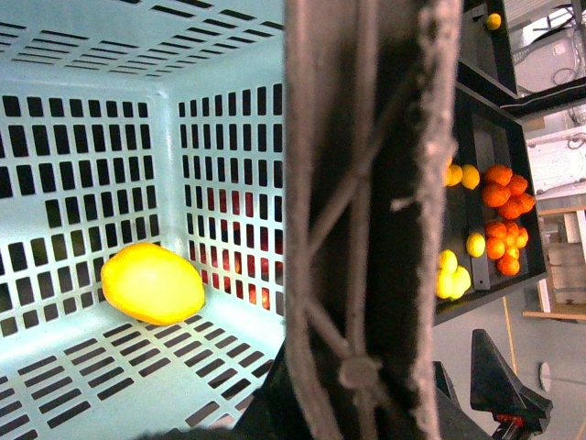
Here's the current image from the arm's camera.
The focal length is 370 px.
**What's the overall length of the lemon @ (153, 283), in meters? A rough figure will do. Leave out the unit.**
0.08

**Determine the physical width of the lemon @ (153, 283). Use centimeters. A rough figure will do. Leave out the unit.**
6

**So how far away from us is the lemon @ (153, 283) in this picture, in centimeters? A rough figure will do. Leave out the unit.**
29

